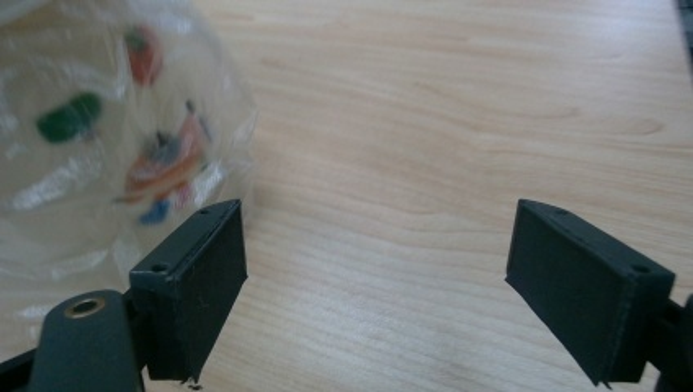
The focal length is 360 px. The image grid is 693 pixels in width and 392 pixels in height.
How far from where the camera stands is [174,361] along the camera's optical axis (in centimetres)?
6.5

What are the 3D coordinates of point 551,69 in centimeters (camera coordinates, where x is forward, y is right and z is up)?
(22.9, 13.3, 8.2)

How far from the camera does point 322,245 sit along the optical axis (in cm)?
17.5

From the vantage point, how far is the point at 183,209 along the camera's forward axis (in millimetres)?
136

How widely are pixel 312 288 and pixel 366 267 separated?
0.027 metres

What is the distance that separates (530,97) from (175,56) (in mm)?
197

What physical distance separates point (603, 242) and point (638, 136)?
17.1 cm

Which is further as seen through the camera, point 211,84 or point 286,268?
point 286,268

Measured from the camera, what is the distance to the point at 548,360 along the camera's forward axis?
139mm

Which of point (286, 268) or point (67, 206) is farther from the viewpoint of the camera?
point (286, 268)

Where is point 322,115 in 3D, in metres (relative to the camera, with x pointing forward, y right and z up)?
(0.225, -0.015, 0.051)

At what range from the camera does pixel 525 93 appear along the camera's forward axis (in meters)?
0.219

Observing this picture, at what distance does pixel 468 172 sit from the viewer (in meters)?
0.190

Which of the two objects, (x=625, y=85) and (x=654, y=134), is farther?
(x=625, y=85)

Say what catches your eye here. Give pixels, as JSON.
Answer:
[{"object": "clear plastic bag", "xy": [98, 123]}]

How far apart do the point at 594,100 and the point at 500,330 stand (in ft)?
0.508

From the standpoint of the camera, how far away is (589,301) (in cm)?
6.9

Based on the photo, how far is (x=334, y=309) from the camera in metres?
0.158
